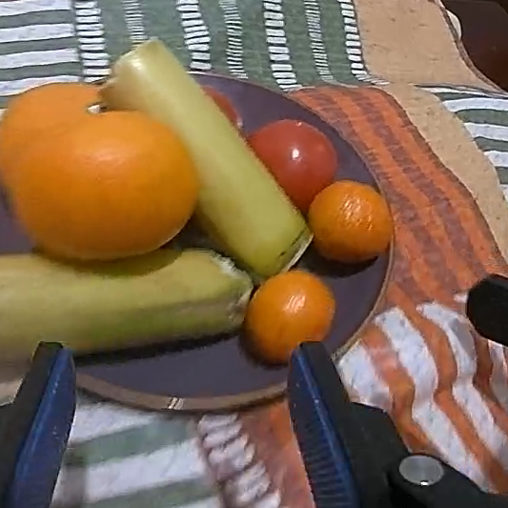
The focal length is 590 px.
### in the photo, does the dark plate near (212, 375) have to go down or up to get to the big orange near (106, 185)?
Up.

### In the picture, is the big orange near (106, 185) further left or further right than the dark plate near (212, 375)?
Left.

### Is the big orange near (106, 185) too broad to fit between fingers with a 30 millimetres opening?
Yep.

